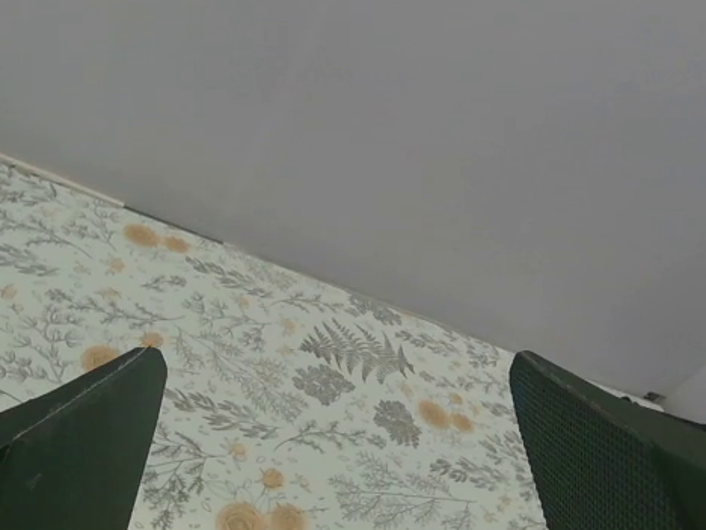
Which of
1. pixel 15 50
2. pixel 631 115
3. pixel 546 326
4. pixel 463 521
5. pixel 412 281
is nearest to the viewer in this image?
pixel 463 521

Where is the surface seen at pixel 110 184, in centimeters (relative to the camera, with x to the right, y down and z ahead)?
(-29.0, -9.6, 70.5)

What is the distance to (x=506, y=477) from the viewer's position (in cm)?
64.5

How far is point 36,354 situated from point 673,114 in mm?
736

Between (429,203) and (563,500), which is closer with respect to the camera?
(563,500)

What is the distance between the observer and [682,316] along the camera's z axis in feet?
3.02

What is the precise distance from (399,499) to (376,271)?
343 millimetres

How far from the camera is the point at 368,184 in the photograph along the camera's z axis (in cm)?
74.0

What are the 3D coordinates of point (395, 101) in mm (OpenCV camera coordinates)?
(49, -185, 683)

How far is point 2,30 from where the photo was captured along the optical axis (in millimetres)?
597

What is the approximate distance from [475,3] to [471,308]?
415mm

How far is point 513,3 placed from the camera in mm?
634

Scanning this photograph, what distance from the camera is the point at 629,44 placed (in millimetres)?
669

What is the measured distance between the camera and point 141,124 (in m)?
0.67

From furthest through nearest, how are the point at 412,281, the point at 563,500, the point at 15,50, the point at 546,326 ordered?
1. the point at 546,326
2. the point at 412,281
3. the point at 15,50
4. the point at 563,500

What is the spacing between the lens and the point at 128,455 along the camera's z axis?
125mm

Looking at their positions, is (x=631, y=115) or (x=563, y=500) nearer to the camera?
(x=563, y=500)

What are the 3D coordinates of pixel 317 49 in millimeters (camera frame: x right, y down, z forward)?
(-38, -230, 641)

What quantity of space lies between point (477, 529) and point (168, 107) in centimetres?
54.9

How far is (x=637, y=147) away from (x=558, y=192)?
0.346 feet

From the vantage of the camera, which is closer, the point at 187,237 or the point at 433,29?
the point at 433,29

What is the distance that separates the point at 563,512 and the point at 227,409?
1.469ft

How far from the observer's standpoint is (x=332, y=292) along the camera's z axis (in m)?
0.77
